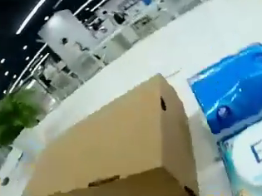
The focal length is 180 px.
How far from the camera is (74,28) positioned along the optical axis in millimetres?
5268

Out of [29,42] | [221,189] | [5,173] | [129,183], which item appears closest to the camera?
[129,183]

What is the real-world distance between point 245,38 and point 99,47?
9.714ft

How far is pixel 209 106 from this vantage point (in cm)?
17.8

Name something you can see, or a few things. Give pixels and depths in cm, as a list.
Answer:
- darker blue pack [245, 85]: 16.3 cm
- shoe box [122, 149]: 16.0 cm

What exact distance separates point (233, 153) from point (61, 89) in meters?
3.396

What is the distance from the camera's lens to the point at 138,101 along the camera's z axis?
0.684ft

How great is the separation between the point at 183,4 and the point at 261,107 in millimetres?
2323

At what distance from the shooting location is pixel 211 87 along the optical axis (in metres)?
0.195

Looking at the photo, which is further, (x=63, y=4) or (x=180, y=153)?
(x=63, y=4)

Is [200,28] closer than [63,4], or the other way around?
[200,28]

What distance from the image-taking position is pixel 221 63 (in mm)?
215

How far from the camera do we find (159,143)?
0.136m

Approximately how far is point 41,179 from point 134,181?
0.179 metres

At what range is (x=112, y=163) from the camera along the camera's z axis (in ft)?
0.497

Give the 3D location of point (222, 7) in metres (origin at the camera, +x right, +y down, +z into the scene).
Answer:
(0.388, -0.406, 0.609)

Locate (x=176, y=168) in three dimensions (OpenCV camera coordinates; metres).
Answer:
(0.039, 0.058, 0.136)

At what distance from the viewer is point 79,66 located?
3.007m
